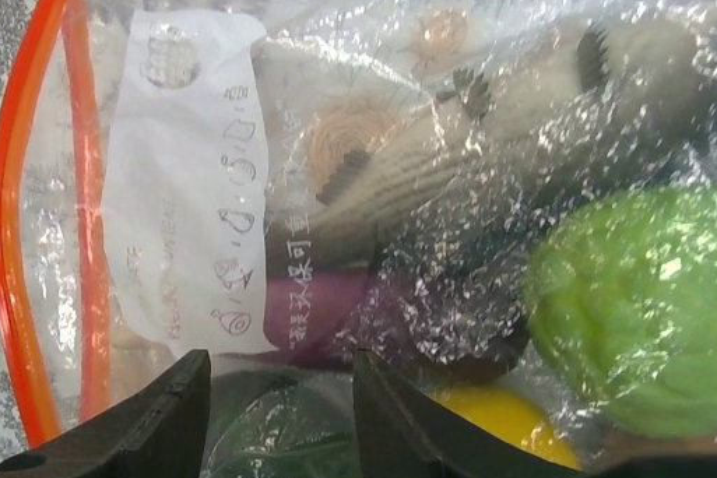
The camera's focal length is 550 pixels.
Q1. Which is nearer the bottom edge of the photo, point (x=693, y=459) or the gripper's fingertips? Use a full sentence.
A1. Point (x=693, y=459) is nearer the bottom of the photo than the gripper's fingertips.

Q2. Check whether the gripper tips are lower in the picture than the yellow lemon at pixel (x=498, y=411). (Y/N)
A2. N.

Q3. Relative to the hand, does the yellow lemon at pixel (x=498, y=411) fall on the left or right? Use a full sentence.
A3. Compared with the jaws, the yellow lemon at pixel (x=498, y=411) is off to the right.

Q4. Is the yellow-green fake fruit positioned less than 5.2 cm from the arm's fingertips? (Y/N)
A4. N

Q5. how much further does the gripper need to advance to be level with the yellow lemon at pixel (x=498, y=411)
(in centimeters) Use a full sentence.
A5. The forward distance from the fingertips along the gripper's pointing direction to the yellow lemon at pixel (x=498, y=411) is 1 cm.

